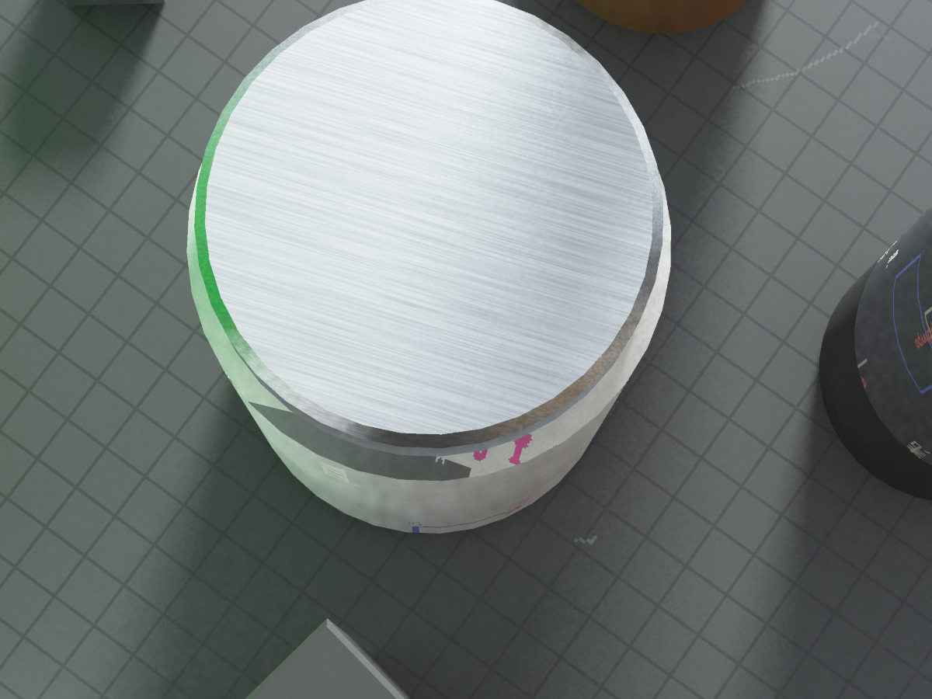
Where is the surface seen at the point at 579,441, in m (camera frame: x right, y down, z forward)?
(0.021, 0.017, 0.375)

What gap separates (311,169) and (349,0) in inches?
6.10

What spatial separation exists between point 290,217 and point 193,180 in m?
0.144

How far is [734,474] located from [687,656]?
0.140ft

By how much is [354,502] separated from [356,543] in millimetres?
47

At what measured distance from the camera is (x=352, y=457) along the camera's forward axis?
0.342 meters

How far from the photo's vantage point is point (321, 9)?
47.7 cm

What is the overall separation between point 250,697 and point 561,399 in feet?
0.277

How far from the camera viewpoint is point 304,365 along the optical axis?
326 millimetres

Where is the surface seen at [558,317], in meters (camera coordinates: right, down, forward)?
(0.015, -0.005, 0.328)

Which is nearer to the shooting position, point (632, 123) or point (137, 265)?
point (632, 123)

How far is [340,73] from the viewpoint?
0.335 meters

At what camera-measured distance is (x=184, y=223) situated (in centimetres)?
46.7

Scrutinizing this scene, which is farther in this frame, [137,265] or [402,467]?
[137,265]

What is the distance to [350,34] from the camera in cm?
33.6

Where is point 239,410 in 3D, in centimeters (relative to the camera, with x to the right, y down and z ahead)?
(-5.2, 1.4, 46.0)

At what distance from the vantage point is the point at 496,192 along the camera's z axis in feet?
1.088

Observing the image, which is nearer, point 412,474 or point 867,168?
point 412,474

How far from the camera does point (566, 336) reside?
328 millimetres

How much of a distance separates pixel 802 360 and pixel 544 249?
0.150 m

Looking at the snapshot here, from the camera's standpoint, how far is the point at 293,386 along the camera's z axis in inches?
12.81
